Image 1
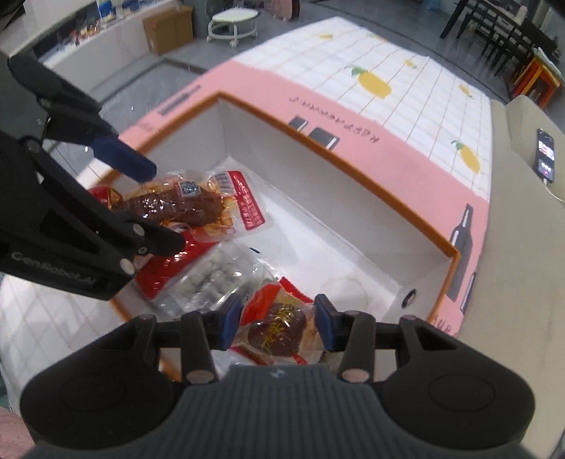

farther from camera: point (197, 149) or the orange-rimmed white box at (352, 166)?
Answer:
point (197, 149)
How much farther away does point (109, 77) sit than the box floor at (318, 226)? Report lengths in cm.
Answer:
78 centimetres
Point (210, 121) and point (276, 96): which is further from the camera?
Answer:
point (276, 96)
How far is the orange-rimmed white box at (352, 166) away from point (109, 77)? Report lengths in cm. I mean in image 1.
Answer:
162 centimetres
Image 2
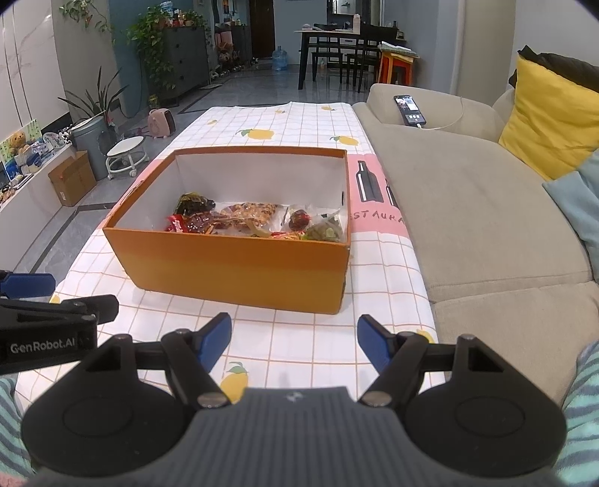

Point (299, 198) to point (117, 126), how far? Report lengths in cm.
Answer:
257 centimetres
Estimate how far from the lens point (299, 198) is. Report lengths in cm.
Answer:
47 centimetres
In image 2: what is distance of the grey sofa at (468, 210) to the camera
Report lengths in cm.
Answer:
48 centimetres
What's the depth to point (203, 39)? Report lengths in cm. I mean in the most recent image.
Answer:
286 centimetres
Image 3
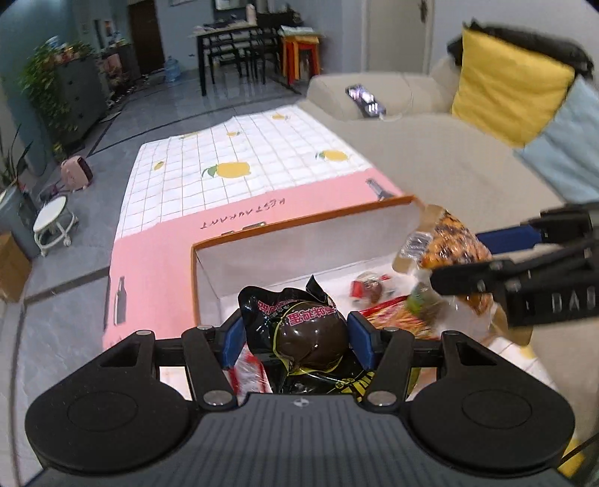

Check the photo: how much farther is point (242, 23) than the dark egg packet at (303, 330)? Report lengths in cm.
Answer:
212 centimetres
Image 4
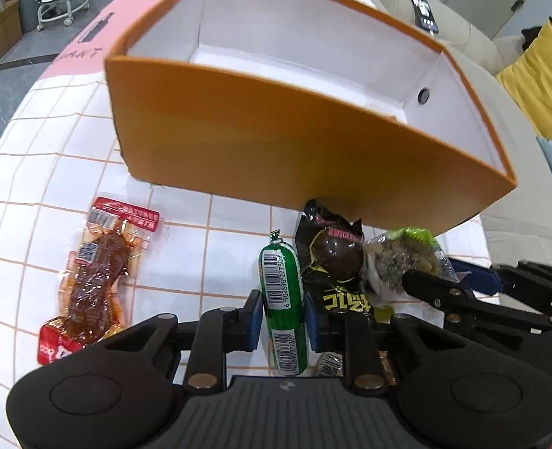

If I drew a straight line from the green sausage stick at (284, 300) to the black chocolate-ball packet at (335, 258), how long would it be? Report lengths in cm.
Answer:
6 centimetres
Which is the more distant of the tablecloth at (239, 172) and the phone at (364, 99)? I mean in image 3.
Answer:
the phone
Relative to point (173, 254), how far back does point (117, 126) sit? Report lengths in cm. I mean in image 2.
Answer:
177 centimetres
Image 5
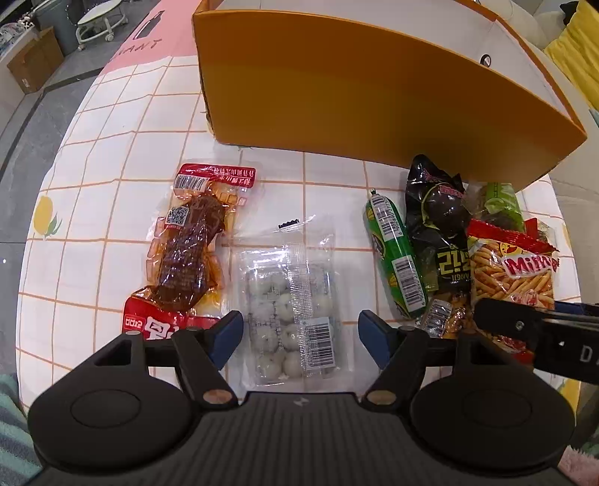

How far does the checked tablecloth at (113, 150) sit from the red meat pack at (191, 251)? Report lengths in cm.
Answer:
13 centimetres
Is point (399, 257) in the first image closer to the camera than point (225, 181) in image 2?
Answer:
yes
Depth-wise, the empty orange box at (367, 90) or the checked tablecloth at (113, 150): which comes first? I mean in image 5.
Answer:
the empty orange box
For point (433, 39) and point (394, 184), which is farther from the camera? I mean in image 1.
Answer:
point (433, 39)
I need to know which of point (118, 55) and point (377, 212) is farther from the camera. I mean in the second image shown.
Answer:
point (118, 55)
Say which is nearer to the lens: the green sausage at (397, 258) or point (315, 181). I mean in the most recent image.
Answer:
the green sausage at (397, 258)
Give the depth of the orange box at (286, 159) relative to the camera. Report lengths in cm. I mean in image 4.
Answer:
17 centimetres
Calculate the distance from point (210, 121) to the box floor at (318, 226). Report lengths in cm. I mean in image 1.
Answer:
18 centimetres
